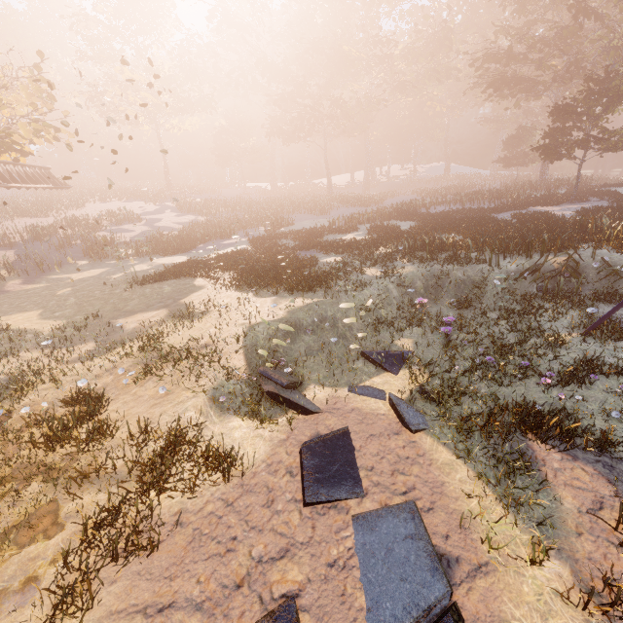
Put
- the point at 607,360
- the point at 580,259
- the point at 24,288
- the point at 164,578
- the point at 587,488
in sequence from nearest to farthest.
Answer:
the point at 164,578 → the point at 587,488 → the point at 607,360 → the point at 580,259 → the point at 24,288

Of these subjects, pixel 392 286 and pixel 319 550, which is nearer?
pixel 319 550

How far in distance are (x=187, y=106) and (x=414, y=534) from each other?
58.2 m

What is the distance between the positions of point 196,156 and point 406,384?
7659cm

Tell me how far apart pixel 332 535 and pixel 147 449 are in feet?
13.4

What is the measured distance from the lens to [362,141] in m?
72.1

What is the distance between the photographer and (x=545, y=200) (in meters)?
27.1

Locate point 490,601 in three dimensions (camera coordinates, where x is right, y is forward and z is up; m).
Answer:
(2.29, 3.99, -3.71)

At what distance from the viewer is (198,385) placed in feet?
27.9

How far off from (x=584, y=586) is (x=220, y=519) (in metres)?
5.29

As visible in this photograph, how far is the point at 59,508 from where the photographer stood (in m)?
5.63

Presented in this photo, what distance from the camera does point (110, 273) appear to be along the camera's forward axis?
21438 mm

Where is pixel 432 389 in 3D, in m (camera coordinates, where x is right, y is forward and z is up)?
(3.07, 7.89, -1.98)

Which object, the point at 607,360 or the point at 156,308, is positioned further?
the point at 156,308

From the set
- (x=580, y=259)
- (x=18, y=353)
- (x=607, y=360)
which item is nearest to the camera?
(x=607, y=360)

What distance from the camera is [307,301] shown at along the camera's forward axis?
466 inches

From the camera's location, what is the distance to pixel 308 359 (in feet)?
32.8

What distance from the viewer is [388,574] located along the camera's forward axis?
14.3ft

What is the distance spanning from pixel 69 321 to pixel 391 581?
15541 millimetres

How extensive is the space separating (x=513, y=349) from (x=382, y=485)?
5905mm

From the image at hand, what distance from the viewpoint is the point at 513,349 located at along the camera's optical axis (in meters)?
8.89

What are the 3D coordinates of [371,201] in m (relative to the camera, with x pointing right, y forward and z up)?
(8.53, 44.38, 15.74)
